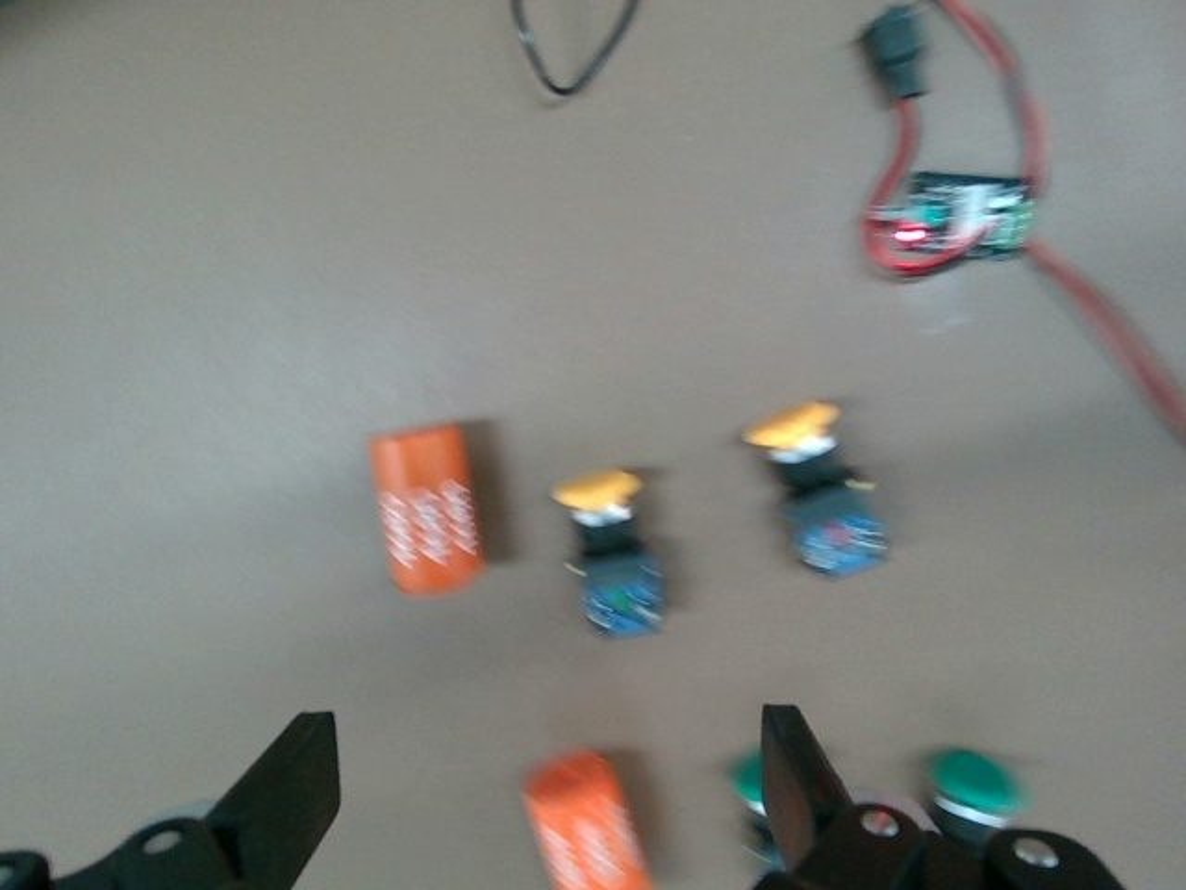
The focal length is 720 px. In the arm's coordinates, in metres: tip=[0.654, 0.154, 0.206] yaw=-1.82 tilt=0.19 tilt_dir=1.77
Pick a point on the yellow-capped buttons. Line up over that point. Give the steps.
Yellow-capped buttons: pixel (610, 549)
Where the gripper would land: (651, 502)
Offset right in the picture: about -0.018 m
Offset up in the picture: about -0.018 m
Picture right, in the arm's axes = (cos(yaw), sin(yaw)) = (cos(-1.82), sin(-1.82)) = (-0.247, -0.969)
Picture up, in the arm's axes = (-sin(yaw), cos(yaw)) = (0.969, -0.247)
Move = offset right * picture right + offset up * picture up = -0.018 * (-0.247, -0.969) + (-0.018) * (0.969, -0.247) = (-0.013, 0.022) m
Target = tip + move = (0.654, 0.154) + (-0.013, 0.022) = (0.641, 0.176) m
Distance to move = sqrt((-0.013)^2 + 0.022^2) = 0.026 m
Lined up already (within 0.02 m)? 0.026 >= 0.02, so no
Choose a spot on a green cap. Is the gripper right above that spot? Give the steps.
Green cap: pixel (973, 785)
Where the gripper would land: (651, 502)
Offset right in the picture: about 0.158 m
Offset up in the picture: about -0.131 m
Picture right, in the arm's axes = (cos(yaw), sin(yaw)) = (cos(-1.82), sin(-1.82)) = (-0.247, -0.969)
Picture up, in the arm's axes = (-sin(yaw), cos(yaw)) = (0.969, -0.247)
Move = offset right * picture right + offset up * picture up = 0.158 * (-0.247, -0.969) + (-0.131) * (0.969, -0.247) = (-0.166, -0.121) m
Target = tip + move = (0.654, 0.154) + (-0.166, -0.121) = (0.488, 0.033) m
Distance to move = sqrt((-0.166)^2 + (-0.121)^2) = 0.205 m
Lined up (within 0.02 m)? 0.205 >= 0.02, so no
